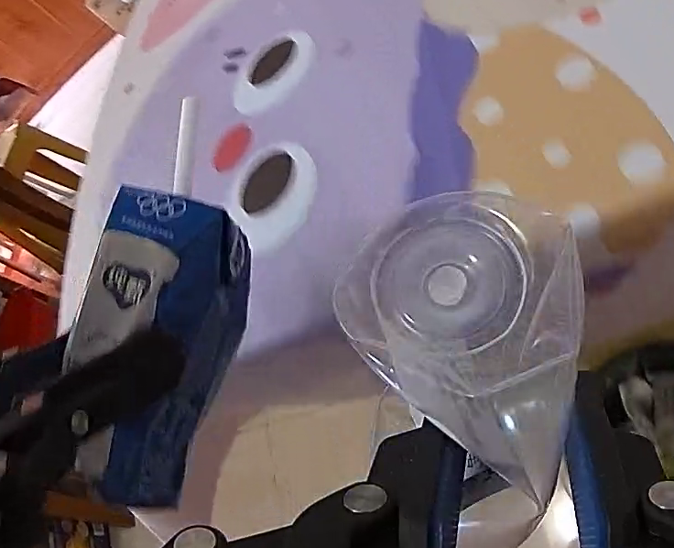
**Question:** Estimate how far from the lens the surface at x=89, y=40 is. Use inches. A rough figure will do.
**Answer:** about 101 inches

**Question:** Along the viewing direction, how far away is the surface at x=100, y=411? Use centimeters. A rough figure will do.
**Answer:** about 13 centimeters

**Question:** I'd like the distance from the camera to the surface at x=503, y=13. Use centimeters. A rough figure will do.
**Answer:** about 23 centimeters

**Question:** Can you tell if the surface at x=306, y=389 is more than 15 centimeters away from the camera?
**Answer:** yes

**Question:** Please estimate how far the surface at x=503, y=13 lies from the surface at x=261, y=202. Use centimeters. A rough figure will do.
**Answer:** about 15 centimeters

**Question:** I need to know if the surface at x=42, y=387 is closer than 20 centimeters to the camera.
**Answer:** yes

